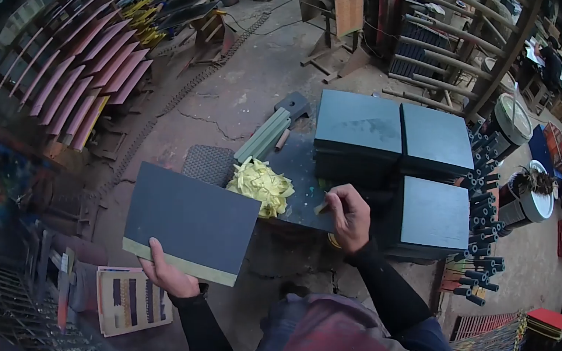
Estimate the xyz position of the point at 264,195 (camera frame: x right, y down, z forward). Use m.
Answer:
(-0.042, 0.050, 0.577)

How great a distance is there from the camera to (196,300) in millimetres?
303

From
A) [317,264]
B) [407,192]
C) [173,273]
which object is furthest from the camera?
[317,264]

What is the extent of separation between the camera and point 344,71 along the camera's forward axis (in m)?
1.972

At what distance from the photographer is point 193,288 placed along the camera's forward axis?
1.026 feet

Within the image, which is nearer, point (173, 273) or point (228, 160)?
point (173, 273)

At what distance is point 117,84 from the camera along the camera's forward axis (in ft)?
5.785

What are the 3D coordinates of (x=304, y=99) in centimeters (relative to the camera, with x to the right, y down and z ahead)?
(20.7, -65.0, 185.4)

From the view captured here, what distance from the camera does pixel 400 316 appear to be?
13.20 inches

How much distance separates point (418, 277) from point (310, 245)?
0.816m

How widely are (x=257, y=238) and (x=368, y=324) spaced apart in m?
1.079

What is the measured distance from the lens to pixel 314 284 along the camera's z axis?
1318 mm

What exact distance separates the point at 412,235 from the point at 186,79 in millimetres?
2699

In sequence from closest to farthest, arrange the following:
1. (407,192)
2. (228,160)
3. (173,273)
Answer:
1. (173,273)
2. (407,192)
3. (228,160)

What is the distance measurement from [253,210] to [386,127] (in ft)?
1.195

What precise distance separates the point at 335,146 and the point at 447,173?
0.324m

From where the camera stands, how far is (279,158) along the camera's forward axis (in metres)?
0.776

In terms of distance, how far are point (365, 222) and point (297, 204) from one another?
1.193 ft

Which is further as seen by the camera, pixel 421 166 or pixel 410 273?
pixel 410 273

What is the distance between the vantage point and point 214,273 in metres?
0.335

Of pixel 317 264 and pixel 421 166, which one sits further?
pixel 317 264

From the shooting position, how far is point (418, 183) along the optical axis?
472 millimetres

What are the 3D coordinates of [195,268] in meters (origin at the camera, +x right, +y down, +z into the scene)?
(-0.136, 0.152, 0.327)
